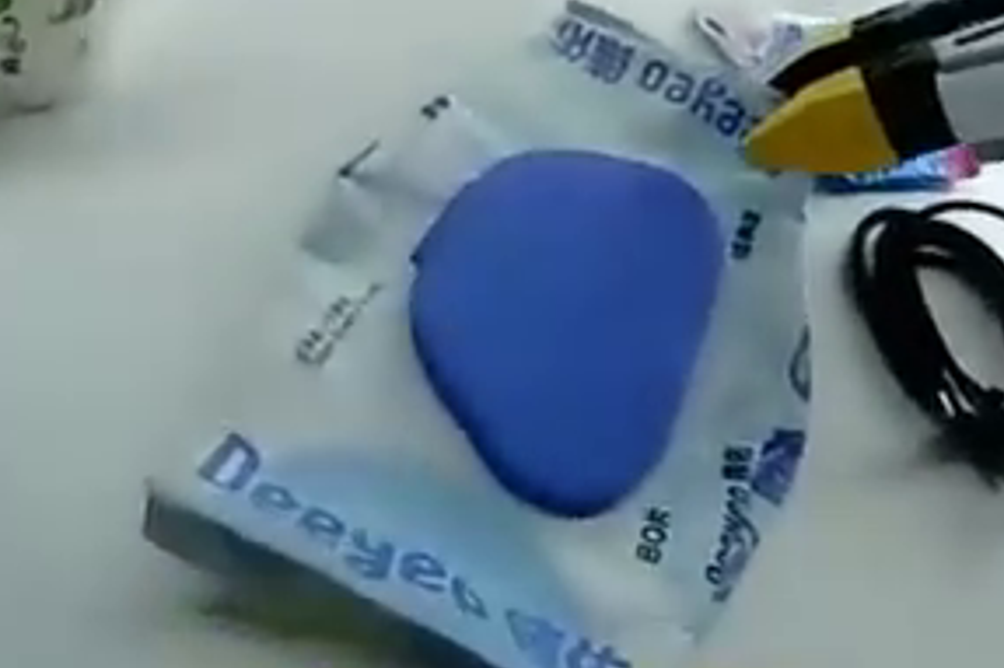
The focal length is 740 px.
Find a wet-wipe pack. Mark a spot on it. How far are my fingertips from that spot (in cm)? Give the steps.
Where the fingertips would meet: at (528, 653), depth ≈ 12.4 cm
Wet-wipe pack: at (508, 417), depth ≈ 15.4 cm
Forward = object depth - fingertip depth = 15.4 - 12.4 = 3.0 cm
Right of the fingertips ≈ -0.5 cm
Down from the fingertips ≈ -4.0 cm
Distance = √(forward² + right² + down²) = √(3.0² + (-0.5)² + (-4.0)²) = 5.0 cm
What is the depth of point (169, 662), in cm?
11.6
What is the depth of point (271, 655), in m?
0.12
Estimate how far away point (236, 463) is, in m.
0.12
